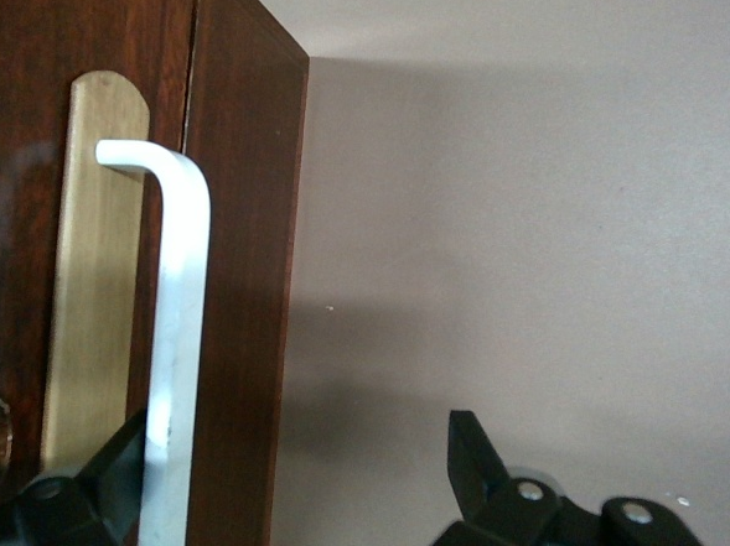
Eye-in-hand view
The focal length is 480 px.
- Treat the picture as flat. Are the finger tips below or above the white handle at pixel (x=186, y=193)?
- Below.
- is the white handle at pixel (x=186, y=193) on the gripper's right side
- No.
